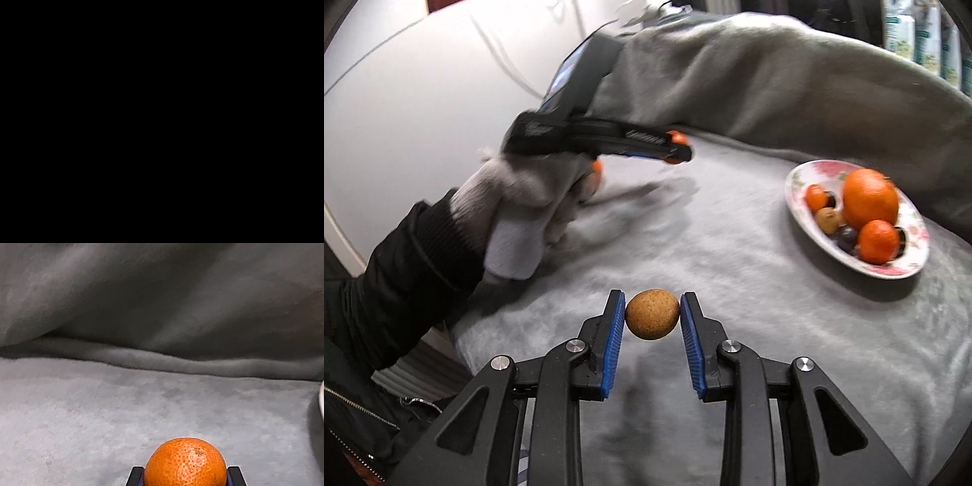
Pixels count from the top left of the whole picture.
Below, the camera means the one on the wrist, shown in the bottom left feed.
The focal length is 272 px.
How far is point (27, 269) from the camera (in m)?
0.153
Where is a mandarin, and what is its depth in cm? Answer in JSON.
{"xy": [185, 478], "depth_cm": 9.8}
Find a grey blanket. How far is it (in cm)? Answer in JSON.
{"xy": [58, 429], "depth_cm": 16.9}
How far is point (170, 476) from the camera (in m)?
0.099
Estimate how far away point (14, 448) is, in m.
0.150
